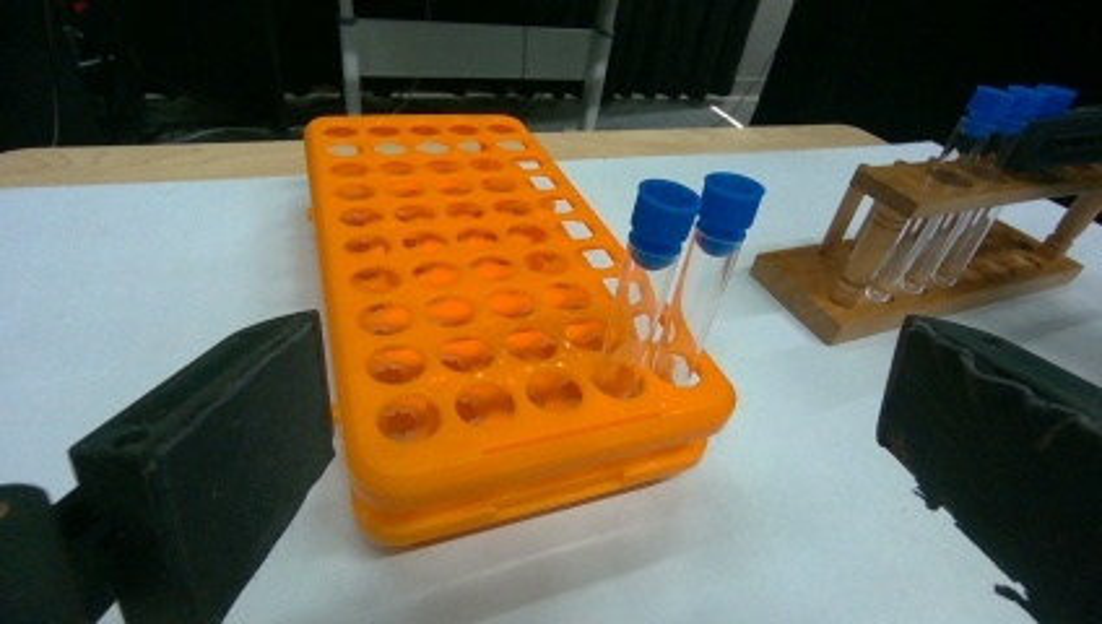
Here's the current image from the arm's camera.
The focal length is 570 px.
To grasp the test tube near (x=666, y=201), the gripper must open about 0.014 m.
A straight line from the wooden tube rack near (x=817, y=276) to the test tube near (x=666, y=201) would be 0.213 m long.
